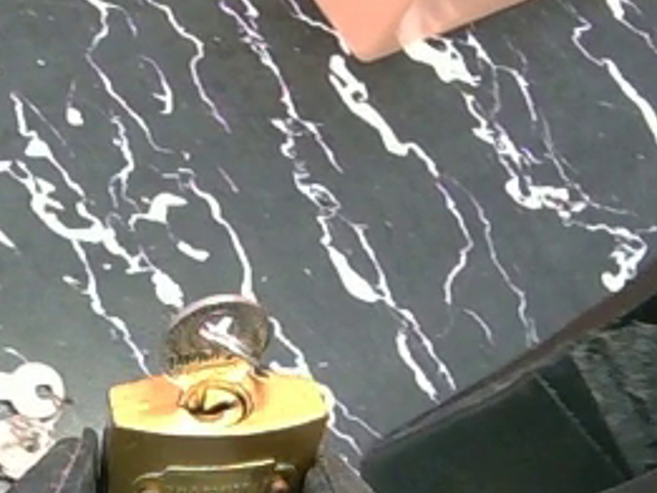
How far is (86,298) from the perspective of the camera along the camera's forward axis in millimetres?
336

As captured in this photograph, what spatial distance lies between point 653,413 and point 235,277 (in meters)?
0.187

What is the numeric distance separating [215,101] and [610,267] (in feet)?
0.609

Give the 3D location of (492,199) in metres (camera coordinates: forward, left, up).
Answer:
(0.435, -0.068, 0.019)

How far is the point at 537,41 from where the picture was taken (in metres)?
0.494

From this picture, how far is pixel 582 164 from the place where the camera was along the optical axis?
0.468m

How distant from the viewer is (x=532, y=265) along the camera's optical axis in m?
0.427

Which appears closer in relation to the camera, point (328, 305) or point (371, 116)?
point (328, 305)

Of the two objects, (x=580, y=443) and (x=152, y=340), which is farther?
(x=152, y=340)

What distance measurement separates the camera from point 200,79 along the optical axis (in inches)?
15.74

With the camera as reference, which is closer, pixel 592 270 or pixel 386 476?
pixel 386 476

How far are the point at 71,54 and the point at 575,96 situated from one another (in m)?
0.238

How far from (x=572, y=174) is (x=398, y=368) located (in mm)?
142

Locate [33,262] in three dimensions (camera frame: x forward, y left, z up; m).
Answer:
(0.333, 0.102, -0.006)

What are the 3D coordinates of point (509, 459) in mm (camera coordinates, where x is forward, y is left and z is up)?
(216, -39, -46)

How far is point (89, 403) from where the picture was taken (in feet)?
1.046

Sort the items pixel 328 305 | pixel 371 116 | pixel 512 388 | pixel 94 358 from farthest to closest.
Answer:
1. pixel 371 116
2. pixel 328 305
3. pixel 94 358
4. pixel 512 388

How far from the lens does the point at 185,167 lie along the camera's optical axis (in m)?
0.378

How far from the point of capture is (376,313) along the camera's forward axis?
383 millimetres

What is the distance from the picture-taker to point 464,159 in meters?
0.439

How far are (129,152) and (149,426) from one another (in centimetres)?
25.6

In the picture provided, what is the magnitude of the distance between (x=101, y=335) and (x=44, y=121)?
0.284 feet

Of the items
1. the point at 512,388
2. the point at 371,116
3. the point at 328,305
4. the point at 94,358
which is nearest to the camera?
the point at 512,388
